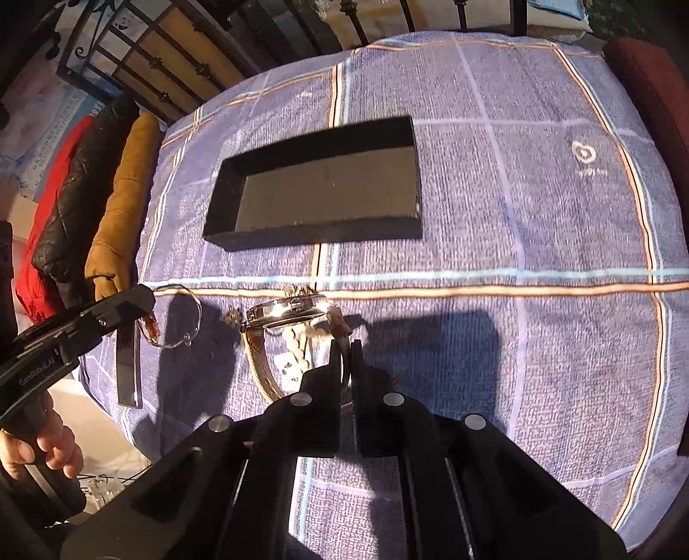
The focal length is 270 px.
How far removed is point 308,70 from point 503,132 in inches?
11.50

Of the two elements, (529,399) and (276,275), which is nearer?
(529,399)

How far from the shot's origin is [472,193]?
18.6cm

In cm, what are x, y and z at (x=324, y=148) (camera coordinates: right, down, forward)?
(-1.7, -12.4, 22.9)

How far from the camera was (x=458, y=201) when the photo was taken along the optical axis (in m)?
0.190

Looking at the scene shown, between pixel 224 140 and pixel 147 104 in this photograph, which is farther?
pixel 147 104

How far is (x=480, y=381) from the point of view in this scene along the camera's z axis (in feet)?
0.490

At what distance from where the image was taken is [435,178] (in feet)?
0.665

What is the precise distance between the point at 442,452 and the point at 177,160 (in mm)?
513

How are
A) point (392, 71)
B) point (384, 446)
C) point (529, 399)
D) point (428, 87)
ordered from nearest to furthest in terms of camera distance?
point (384, 446) → point (529, 399) → point (428, 87) → point (392, 71)

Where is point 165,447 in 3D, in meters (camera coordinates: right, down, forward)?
(-0.222, 0.210, 0.225)

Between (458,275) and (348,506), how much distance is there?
0.194 metres

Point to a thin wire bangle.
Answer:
(180, 316)

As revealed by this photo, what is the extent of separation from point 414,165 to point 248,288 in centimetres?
18.9

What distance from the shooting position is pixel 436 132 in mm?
209

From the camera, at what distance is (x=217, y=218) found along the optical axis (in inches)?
9.58

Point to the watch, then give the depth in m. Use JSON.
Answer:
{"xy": [286, 312], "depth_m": 0.116}

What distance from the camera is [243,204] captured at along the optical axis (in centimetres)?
27.2

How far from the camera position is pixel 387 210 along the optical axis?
0.212 m
